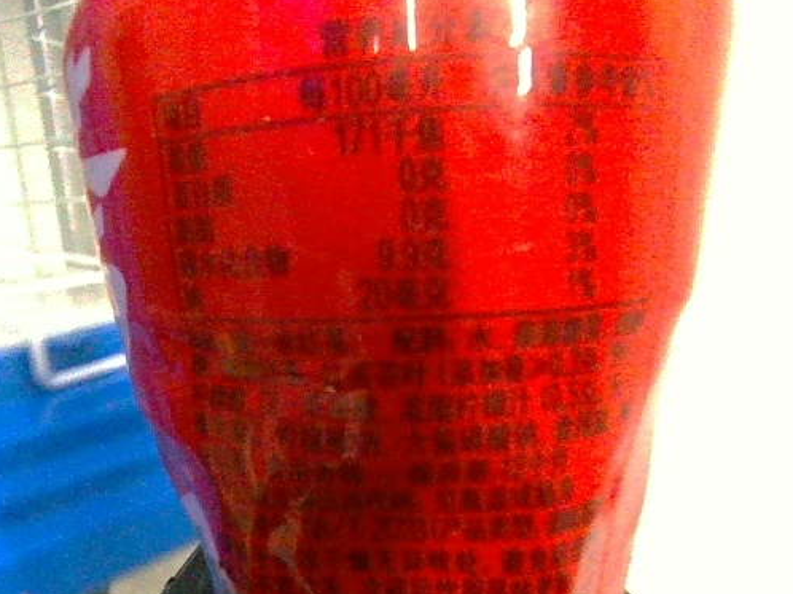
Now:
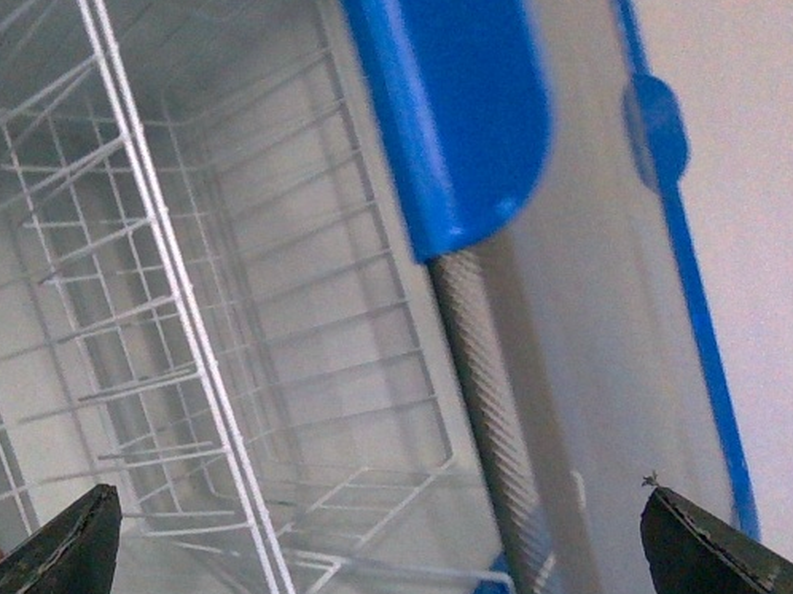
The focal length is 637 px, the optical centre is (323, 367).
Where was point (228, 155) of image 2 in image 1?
out of view
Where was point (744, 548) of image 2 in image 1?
on the gripper
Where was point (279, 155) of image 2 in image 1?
out of view
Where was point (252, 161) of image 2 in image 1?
out of view
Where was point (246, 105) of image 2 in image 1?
out of view
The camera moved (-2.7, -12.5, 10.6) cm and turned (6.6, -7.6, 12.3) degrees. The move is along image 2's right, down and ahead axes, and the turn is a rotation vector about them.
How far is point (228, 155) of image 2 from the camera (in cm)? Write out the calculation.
Same point in image 1: out of view, so can't triangulate
Depth ≈ 54.2 cm
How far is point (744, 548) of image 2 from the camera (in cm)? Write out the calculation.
Same point in image 1: it moves with the camera, so can't triangulate
Depth ≈ 8.2 cm
